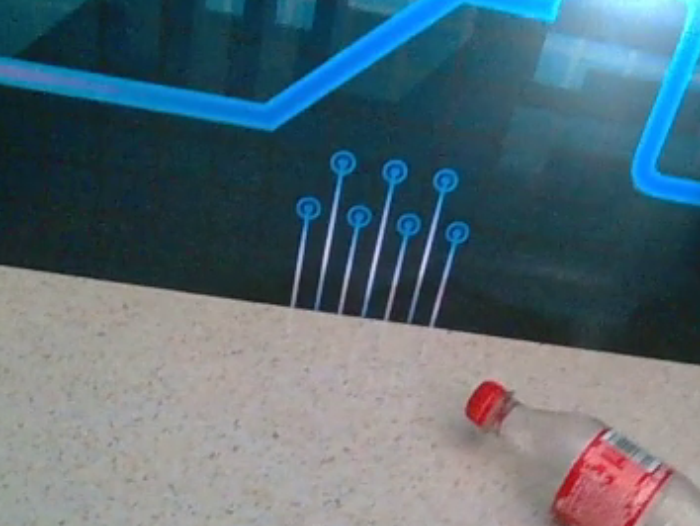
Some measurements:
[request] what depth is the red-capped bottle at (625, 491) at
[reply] about 40.5 cm
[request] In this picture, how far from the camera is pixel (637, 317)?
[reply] about 60.4 cm
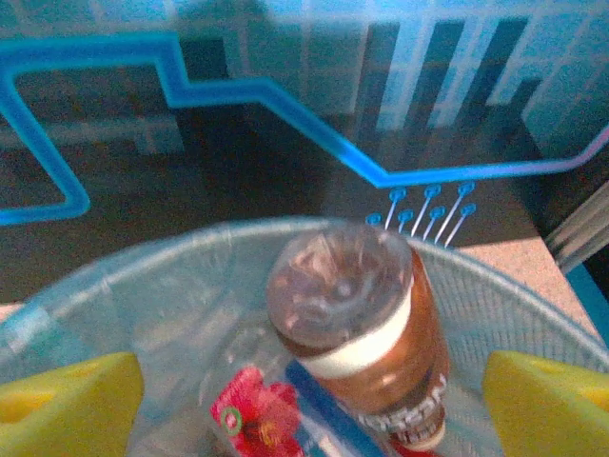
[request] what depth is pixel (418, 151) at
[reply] about 32.4 cm
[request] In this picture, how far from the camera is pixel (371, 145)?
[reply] about 31.0 cm
